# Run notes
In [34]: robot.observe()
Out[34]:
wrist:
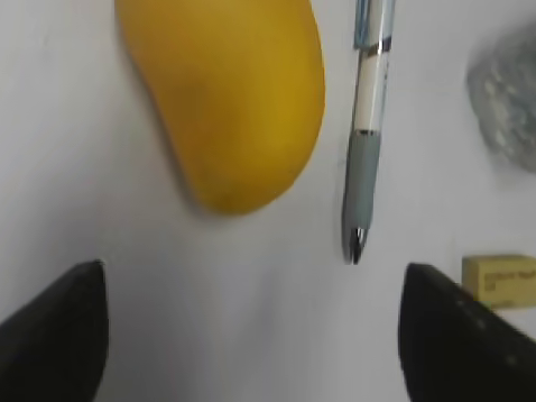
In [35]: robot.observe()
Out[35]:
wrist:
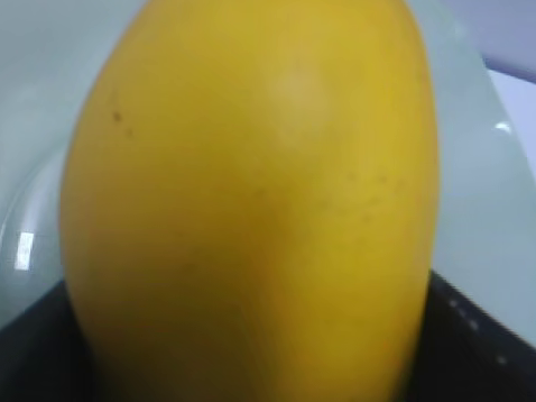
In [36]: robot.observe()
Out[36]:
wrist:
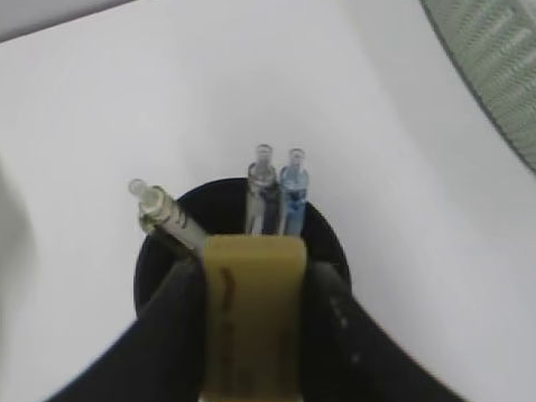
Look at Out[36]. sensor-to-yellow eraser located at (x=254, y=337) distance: 11 centimetres
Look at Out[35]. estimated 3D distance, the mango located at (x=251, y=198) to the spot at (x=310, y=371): 3 centimetres
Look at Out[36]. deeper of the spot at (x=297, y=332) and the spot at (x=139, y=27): the spot at (x=139, y=27)
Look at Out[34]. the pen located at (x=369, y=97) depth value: 23 centimetres
